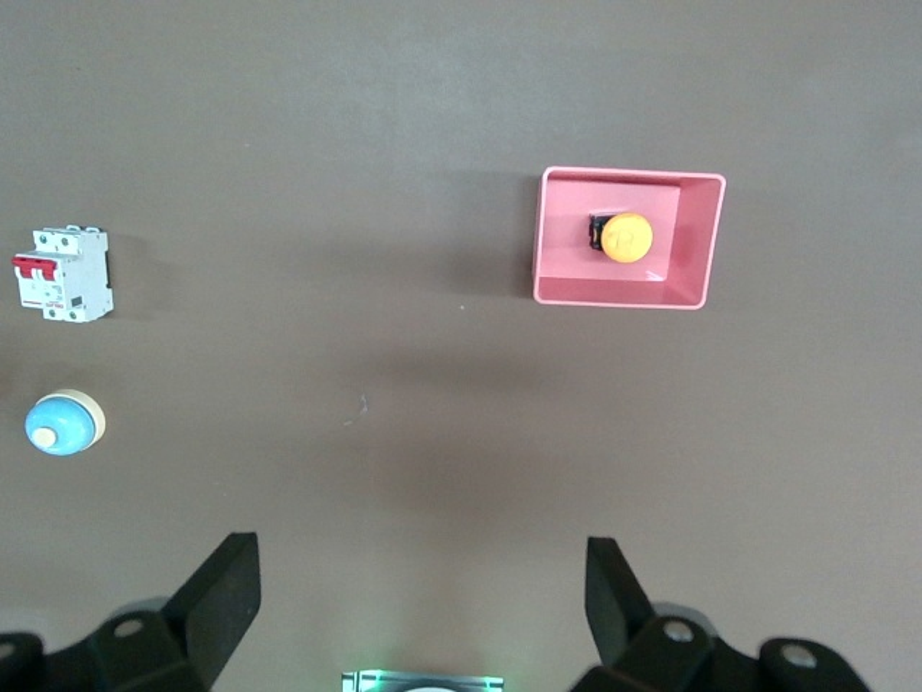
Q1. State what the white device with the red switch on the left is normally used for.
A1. It looks like a circuit breaker, which cuts off the electricity to protect a circuit.

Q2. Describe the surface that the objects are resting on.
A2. A plain, smooth grey-brown surface

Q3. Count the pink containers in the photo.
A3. One

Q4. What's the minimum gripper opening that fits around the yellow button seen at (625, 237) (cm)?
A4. 3.9

